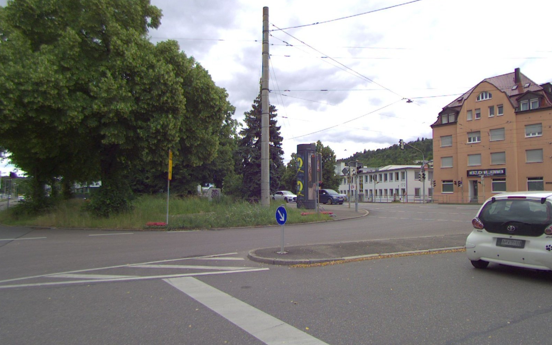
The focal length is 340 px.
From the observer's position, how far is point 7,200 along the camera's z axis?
74.6 feet

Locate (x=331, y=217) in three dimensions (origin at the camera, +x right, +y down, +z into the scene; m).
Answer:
(2.97, 2.29, 18.03)

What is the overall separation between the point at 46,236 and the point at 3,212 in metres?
14.6

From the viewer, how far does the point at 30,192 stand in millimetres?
24106

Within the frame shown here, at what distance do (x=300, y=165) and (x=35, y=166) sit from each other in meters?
18.4

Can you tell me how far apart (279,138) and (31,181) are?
19.4 metres

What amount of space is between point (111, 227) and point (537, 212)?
15.3 metres

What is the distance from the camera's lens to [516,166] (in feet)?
147

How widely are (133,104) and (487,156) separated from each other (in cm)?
4815

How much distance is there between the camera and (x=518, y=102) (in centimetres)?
4525

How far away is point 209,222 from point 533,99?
157ft

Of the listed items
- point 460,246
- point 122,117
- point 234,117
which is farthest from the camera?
point 234,117

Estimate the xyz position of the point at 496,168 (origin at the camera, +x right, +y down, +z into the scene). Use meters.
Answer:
(30.21, -0.52, 46.30)

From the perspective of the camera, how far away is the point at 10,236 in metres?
11.3

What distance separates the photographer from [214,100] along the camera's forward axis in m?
18.8

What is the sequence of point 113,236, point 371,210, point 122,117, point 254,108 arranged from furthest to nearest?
point 254,108
point 371,210
point 122,117
point 113,236

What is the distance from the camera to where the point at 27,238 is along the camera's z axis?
34.7ft

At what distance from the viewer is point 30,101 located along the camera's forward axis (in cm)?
1407

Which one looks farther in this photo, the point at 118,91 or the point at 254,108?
the point at 254,108

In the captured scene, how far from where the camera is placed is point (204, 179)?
3731cm

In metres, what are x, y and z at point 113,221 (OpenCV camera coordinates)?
(-7.45, 2.17, 15.79)

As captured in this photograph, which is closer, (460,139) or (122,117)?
(122,117)

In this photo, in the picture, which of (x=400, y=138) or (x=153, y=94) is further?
(x=400, y=138)
